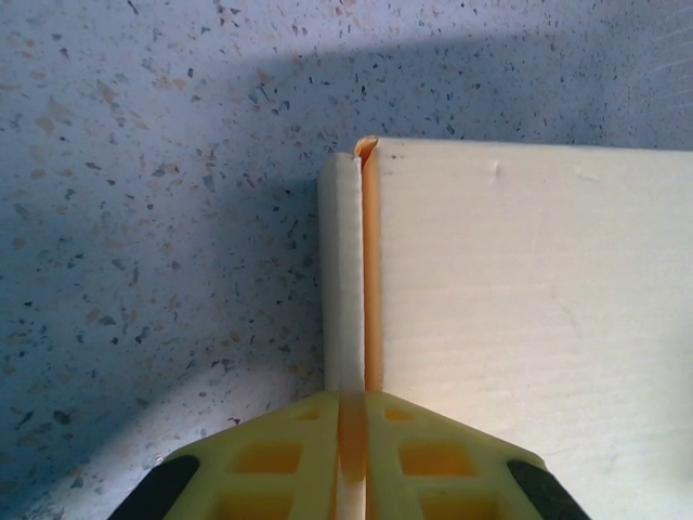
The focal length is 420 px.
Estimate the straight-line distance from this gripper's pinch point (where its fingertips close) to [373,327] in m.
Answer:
0.02

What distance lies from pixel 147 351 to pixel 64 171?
4.3 cm

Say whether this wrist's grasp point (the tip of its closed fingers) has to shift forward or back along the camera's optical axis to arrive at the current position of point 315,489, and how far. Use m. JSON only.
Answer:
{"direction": "back", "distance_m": 0.036}

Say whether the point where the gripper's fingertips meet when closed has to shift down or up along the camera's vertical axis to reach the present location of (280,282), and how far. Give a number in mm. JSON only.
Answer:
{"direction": "up", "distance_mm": 28}

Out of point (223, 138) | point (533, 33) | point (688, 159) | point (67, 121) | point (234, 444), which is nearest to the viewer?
point (234, 444)

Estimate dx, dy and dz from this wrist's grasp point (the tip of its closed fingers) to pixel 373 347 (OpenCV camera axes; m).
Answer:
(0.005, -0.013, 0.011)

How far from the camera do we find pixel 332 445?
0.225ft

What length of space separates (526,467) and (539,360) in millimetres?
70

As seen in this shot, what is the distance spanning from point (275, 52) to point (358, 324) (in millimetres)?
80

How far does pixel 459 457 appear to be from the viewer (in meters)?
0.07

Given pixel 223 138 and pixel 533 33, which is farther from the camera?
pixel 533 33

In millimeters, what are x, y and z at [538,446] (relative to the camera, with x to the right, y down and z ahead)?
(59, 57, 128)

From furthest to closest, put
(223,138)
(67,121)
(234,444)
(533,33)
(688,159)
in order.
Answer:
(533,33)
(688,159)
(223,138)
(67,121)
(234,444)

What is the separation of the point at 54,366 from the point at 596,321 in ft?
0.48

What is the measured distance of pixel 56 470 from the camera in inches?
3.44

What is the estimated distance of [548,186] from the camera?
0.407ft

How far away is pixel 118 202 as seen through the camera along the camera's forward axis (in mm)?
95

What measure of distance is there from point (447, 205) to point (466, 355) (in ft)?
0.14

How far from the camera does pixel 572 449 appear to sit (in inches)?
5.21

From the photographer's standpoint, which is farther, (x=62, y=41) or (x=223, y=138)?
(x=223, y=138)

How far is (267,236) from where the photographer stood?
0.12 m

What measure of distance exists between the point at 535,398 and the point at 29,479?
0.13m

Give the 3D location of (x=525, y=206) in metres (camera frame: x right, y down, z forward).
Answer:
(0.052, -0.015, 0.121)

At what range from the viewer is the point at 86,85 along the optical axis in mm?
91

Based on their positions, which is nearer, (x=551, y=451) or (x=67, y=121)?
(x=67, y=121)

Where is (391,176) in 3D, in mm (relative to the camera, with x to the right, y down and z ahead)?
(11, -21, 106)

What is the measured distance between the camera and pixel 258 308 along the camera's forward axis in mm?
115
